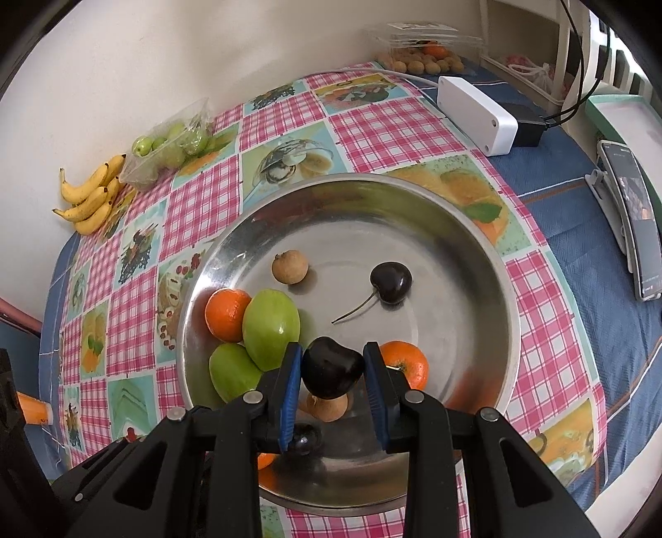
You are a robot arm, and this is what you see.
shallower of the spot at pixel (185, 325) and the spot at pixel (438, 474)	the spot at pixel (438, 474)
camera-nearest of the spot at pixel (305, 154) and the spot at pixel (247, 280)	the spot at pixel (247, 280)
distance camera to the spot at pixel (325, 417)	137 mm
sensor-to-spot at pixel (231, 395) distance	146 mm
